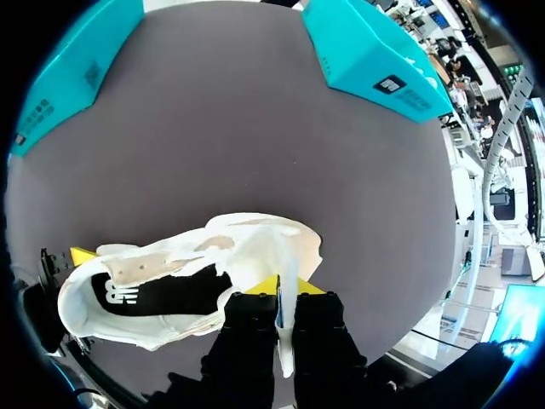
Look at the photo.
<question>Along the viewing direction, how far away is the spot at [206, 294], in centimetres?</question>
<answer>16.3cm.</answer>
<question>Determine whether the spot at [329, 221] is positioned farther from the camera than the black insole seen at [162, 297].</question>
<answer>Yes.</answer>
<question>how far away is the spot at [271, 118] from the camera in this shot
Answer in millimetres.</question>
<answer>221mm.</answer>
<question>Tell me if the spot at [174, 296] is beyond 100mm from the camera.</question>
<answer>Yes.</answer>
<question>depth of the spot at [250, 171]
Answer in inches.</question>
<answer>8.3in.</answer>
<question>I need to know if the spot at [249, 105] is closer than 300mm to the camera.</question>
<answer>Yes.</answer>
